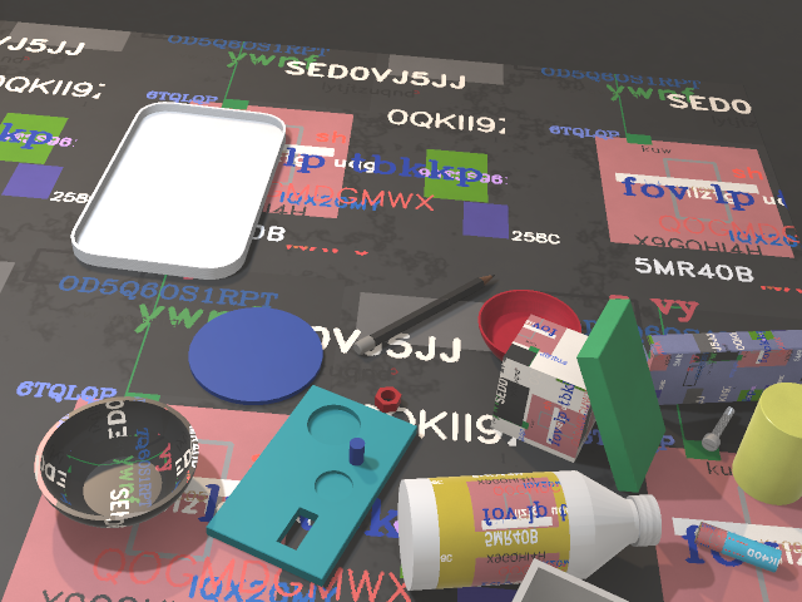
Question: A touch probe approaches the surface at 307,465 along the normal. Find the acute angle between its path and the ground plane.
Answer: 90°.

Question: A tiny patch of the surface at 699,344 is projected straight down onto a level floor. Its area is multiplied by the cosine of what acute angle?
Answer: 0°.

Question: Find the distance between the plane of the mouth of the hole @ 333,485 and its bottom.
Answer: 0.3 cm.

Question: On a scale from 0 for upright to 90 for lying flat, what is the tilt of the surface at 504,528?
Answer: 54°.

